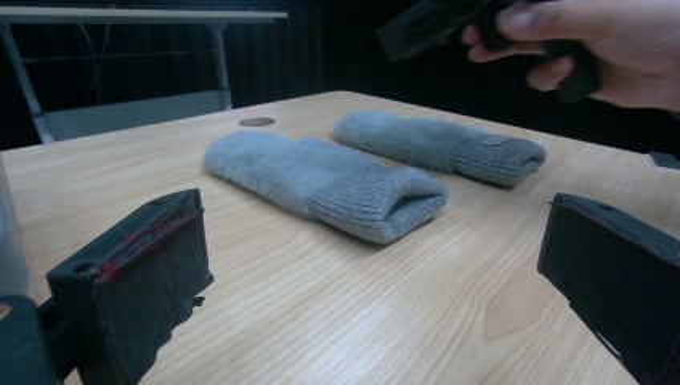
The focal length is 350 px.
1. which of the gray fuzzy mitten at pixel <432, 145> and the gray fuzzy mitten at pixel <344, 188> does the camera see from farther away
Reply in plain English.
Of the gray fuzzy mitten at pixel <432, 145> and the gray fuzzy mitten at pixel <344, 188>, the more remote from the camera is the gray fuzzy mitten at pixel <432, 145>.
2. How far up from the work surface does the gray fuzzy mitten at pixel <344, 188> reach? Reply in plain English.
In this pose, the height of the gray fuzzy mitten at pixel <344, 188> is 4.0cm.
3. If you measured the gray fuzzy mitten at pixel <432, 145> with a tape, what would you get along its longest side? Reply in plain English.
The maximum extent of the gray fuzzy mitten at pixel <432, 145> is roughly 21.0cm.
